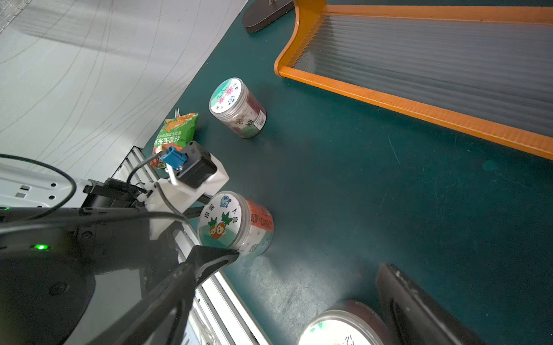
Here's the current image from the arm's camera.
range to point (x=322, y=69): 0.42 m
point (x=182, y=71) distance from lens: 0.65 m
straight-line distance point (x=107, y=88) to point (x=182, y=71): 0.21 m
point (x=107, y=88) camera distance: 0.54 m
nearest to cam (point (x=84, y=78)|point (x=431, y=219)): point (x=431, y=219)
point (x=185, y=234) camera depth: 0.41 m
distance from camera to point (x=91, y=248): 0.16 m
